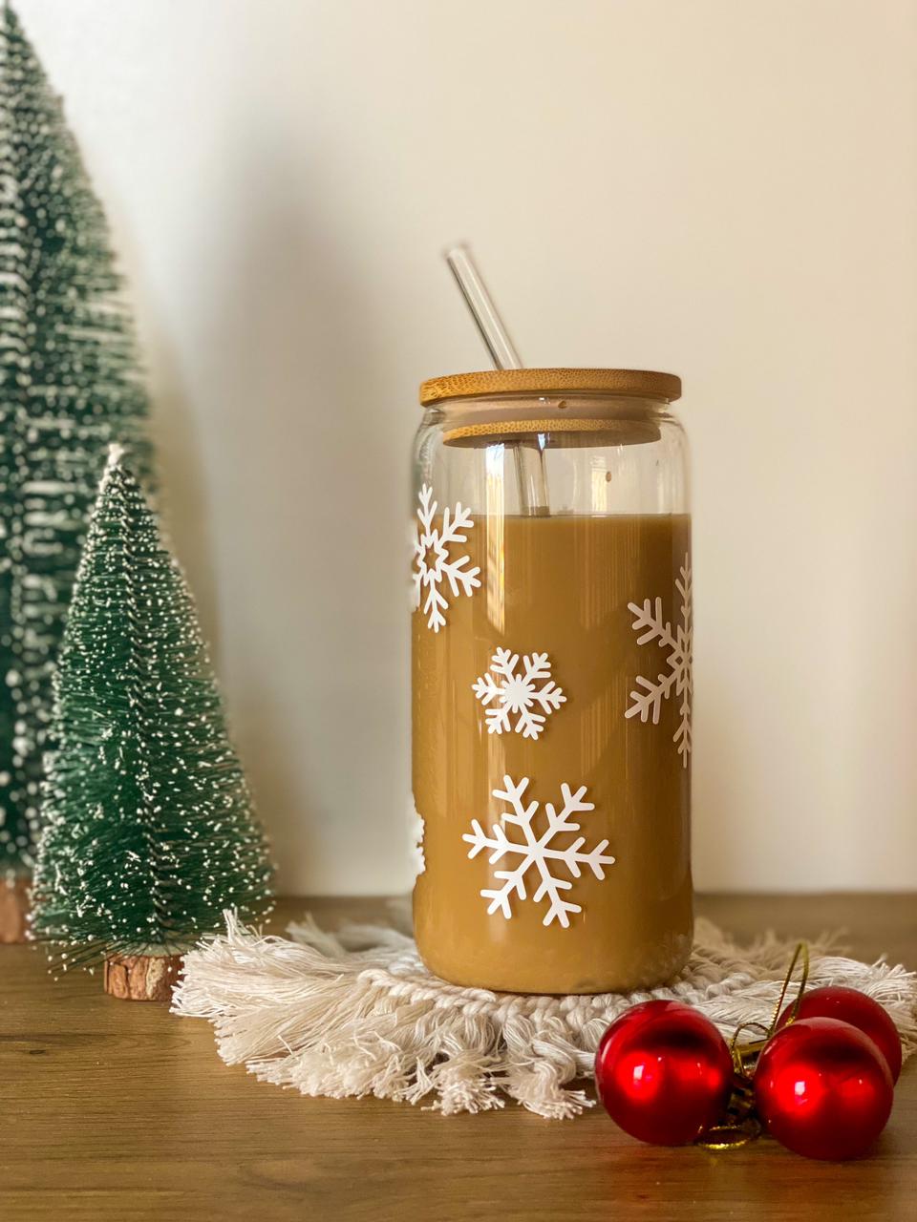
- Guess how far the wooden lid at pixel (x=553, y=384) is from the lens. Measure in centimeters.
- The wooden lid at pixel (x=553, y=384) sits about 43.0 cm away.
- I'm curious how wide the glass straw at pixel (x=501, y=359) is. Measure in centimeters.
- About 0.7 cm, judging by the image.
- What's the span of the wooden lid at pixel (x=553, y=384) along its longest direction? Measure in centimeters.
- Maybe 6.0 cm.
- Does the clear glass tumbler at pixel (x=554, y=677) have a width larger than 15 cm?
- No.
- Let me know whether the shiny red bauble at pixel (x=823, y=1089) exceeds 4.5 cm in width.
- No.
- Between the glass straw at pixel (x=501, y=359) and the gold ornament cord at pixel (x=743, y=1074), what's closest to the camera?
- The gold ornament cord is nearer the lens.
